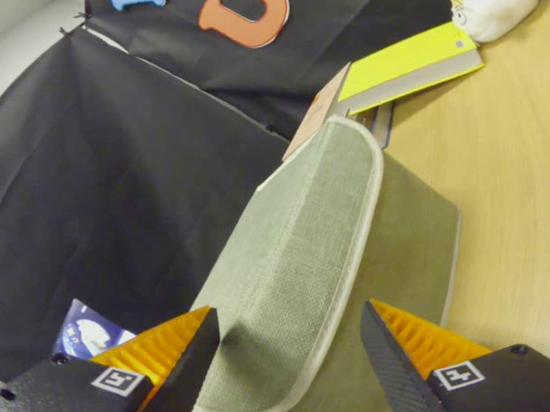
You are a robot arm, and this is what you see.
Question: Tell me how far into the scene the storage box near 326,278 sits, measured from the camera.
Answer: approximately 15.1 centimeters

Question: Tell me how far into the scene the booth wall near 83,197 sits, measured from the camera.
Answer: approximately 93.8 centimeters

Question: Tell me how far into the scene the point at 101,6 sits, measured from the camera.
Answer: approximately 85.5 centimeters

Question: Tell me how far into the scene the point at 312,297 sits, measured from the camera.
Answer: approximately 14.5 centimeters

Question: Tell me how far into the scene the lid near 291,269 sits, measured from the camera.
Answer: approximately 15.0 centimeters

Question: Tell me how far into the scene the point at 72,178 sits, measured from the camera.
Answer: approximately 93.3 centimeters

